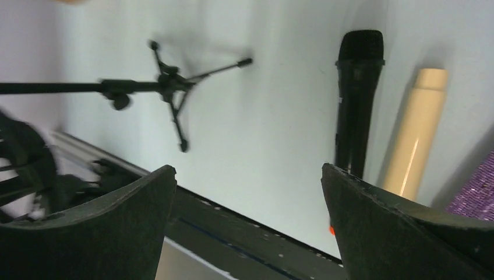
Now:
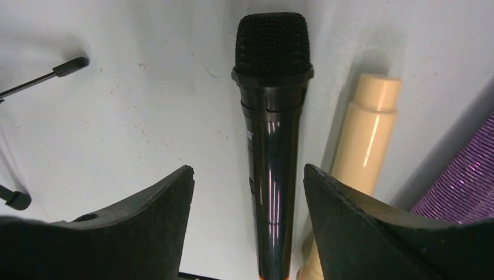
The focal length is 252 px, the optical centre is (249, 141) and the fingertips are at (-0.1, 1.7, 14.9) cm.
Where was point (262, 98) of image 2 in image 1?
[352, 73]
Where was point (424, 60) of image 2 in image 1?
[471, 63]
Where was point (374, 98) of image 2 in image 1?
[428, 81]
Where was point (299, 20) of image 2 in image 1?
[377, 32]
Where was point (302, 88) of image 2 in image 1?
[376, 68]
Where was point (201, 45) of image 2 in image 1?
[317, 53]
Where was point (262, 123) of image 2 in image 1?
[349, 89]
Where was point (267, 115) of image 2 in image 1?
[353, 84]
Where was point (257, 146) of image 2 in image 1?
[345, 105]
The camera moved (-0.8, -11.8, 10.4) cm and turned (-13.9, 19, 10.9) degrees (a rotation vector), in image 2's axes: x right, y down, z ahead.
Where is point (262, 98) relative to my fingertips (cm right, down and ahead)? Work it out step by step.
Same point in image 1: (352, 73)
Lens distortion: small
Without the rotation = (352, 73) rotated by (13.9, -19, -10.9) degrees = (248, -3)
Parallax in y = -3 - 98 = -101 px
Pixels from centre = -3 - 141 = -144 px
Depth = (focal length · move down - pixels from centre · move ahead) / parallax = (252 · (-11.8) - (-144) · 10.4) / (-101) = (-2973.6 - (-1497.6)) / (-101) = -1476 / (-101) = 14.6 cm
Right of the camera = (x - centre x) · depth / focal length = (262 - 249) · 14.6 / 252 = 0.8 cm
Down from the camera = (y - centre y) · depth / focal length = (98 - 141) · 14.6 / 252 = -2.5 cm
Offset = (right, down, depth) - fingertips = (0.8, -2.5, 14.6) - (-0.1, 1.7, 14.9) = (0.9, -4.2, -0.3) cm
Between the fingers? no
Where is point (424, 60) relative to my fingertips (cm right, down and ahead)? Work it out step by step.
Same point in image 1: (471, 63)
Lens distortion: small
Without the rotation = (471, 63) rotated by (13.9, -19, -10.9) degrees = (348, -19)
Parallax in y = -19 - 60 = -79 px
Pixels from centre = -19 - 141 = -160 px
Depth = (focal length · move down - pixels from centre · move ahead) / parallax = (252 · (-11.8) - (-160) · 10.4) / (-79) = (-2973.6 - (-1664)) / (-79) = -1309.6 / (-79) = 16.6 cm
Right of the camera ≈ 11.8 cm
Down from the camera ≈ -5.4 cm
Offset = (right, down, depth) - fingertips = (11.8, -5.4, 16.6) - (-0.1, 1.7, 14.9) = (11.9, -7.1, 1.7) cm
Between the fingers? no
